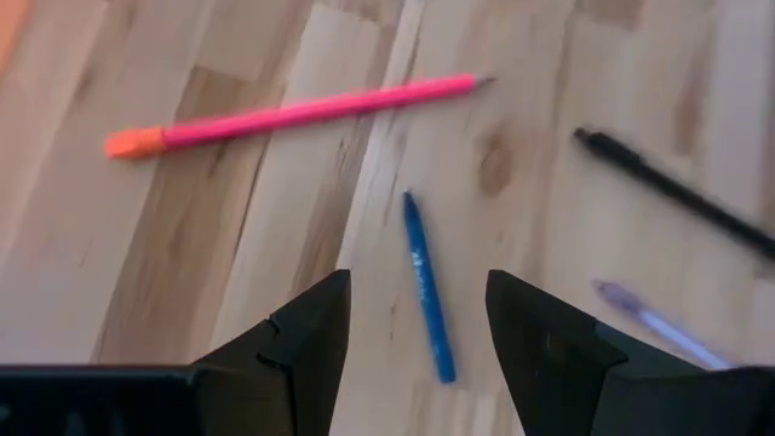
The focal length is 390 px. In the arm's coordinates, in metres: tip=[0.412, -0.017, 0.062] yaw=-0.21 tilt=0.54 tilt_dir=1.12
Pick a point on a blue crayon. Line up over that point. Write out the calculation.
Blue crayon: pixel (429, 287)
Spot straight below the gripper: (390, 289)
Error right in the picture: about 0.017 m
Error up in the picture: about 0.001 m
Picture right, in the arm's axes = (cos(yaw), sin(yaw)) = (cos(-0.21), sin(-0.21)) = (0.978, -0.208)
Picture up, in the arm's axes = (-sin(yaw), cos(yaw)) = (0.208, 0.978)
Move = error right * picture right + error up * picture up = 0.017 * (0.978, -0.208) + 0.001 * (0.208, 0.978) = (0.017, -0.003) m
Target = tip + move = (0.412, -0.017) + (0.017, -0.003) = (0.429, -0.020) m
Length of the move = sqrt(0.017^2 + (-0.003)^2) = 0.017 m
Lined up before the move (within 0.02 m)? 0.017 < 0.02, so yes
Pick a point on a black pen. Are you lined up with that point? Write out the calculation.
Black pen: pixel (678, 198)
Spot straight below the gripper: (390, 289)
Error right in the picture: about 0.156 m
Error up in the picture: about 0.049 m
Picture right, in the arm's axes = (cos(yaw), sin(yaw)) = (cos(-0.21), sin(-0.21)) = (0.978, -0.208)
Picture up, in the arm's axes = (-sin(yaw), cos(yaw)) = (0.208, 0.978)
Move = error right * picture right + error up * picture up = 0.156 * (0.978, -0.208) + 0.049 * (0.208, 0.978) = (0.163, 0.015) m
Target = tip + move = (0.412, -0.017) + (0.163, 0.015) = (0.575, -0.002) m
Length of the move = sqrt(0.163^2 + 0.015^2) = 0.164 m
Lined up (within 0.02 m)? 0.164 >= 0.02, so no
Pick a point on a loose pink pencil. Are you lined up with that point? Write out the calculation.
Loose pink pencil: pixel (291, 115)
Spot straight below the gripper: (390, 289)
Error right in the picture: about -0.047 m
Error up in the picture: about 0.079 m
Picture right, in the arm's axes = (cos(yaw), sin(yaw)) = (cos(-0.21), sin(-0.21)) = (0.978, -0.208)
Picture up, in the arm's axes = (-sin(yaw), cos(yaw)) = (0.208, 0.978)
Move = error right * picture right + error up * picture up = -0.047 * (0.978, -0.208) + 0.079 * (0.208, 0.978) = (-0.030, 0.087) m
Target = tip + move = (0.412, -0.017) + (-0.030, 0.087) = (0.382, 0.070) m
Length of the move = sqrt((-0.030)^2 + 0.087^2) = 0.092 m
Lined up (within 0.02 m)? 0.092 >= 0.02, so no
